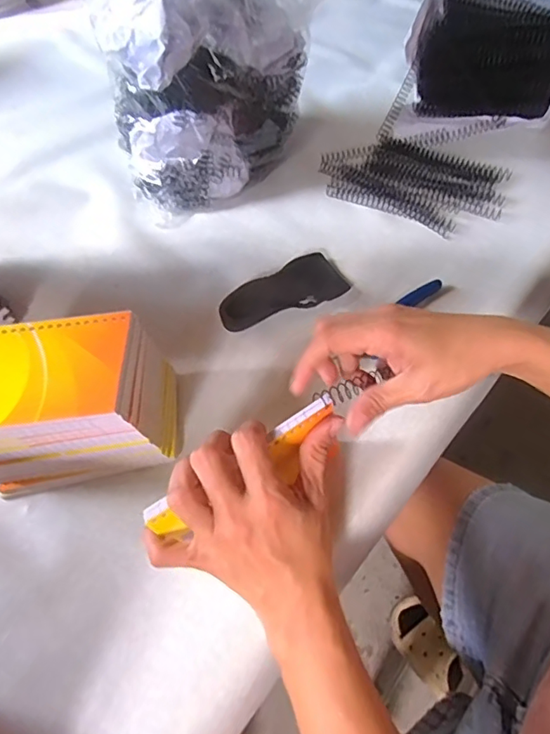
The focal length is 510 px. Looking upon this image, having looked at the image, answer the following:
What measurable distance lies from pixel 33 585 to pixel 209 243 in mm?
335

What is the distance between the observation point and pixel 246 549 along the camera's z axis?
30.7 centimetres

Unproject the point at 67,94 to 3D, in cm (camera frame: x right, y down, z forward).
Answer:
(-30.0, -40.2, 73.1)

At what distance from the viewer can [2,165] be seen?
0.662 meters

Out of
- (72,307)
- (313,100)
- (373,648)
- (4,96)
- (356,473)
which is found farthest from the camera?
(373,648)

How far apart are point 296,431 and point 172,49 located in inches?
14.07

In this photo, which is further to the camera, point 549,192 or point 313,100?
point 313,100

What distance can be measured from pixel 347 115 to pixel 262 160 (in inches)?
7.45

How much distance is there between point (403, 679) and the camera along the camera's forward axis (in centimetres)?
100.3

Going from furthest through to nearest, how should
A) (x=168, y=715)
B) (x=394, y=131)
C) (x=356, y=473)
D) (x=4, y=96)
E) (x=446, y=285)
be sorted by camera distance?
1. (x=4, y=96)
2. (x=394, y=131)
3. (x=446, y=285)
4. (x=356, y=473)
5. (x=168, y=715)

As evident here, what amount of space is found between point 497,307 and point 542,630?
282mm

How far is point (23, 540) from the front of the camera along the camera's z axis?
399mm

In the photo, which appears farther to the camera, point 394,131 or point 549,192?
point 394,131

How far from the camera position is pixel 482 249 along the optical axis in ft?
1.589

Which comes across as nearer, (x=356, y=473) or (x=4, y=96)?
(x=356, y=473)

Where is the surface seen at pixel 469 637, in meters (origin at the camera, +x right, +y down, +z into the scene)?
(0.185, 0.250, 0.490)

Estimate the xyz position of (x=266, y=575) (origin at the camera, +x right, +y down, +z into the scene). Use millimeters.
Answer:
(-3, 120, 315)

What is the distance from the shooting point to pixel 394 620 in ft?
2.899

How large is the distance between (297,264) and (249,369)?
11.8cm

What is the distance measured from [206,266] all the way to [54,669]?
343 millimetres

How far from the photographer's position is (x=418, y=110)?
57.2cm

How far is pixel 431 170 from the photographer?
540 mm

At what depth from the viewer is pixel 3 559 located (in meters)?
0.395
